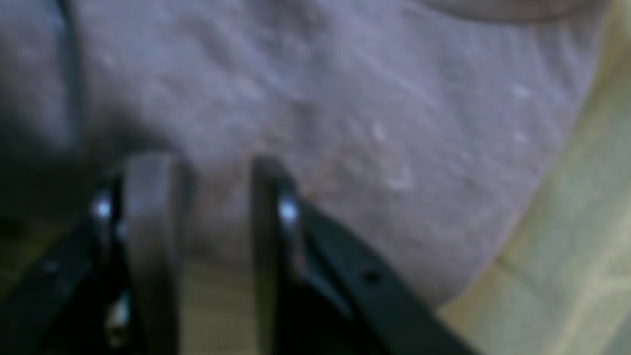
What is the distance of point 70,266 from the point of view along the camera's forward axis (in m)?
0.079

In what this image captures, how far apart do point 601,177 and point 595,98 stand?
0.103 feet

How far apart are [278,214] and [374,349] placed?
0.031 m

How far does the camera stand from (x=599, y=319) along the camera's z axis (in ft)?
0.704

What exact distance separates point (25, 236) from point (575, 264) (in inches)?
7.94

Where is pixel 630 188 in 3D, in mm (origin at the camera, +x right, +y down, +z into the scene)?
(118, 6, 230)

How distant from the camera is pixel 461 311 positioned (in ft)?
0.663

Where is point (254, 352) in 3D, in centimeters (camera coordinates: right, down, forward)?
(-2.1, 6.1, 18.1)

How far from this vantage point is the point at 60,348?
68 mm

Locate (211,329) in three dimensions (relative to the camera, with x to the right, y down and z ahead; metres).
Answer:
(-0.036, 0.053, 0.180)

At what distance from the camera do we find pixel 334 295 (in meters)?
0.081

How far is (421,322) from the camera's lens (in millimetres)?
73

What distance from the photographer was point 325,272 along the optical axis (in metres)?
0.085

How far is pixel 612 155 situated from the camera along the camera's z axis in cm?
23.1

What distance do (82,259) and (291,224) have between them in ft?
0.115

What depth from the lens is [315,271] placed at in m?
0.086
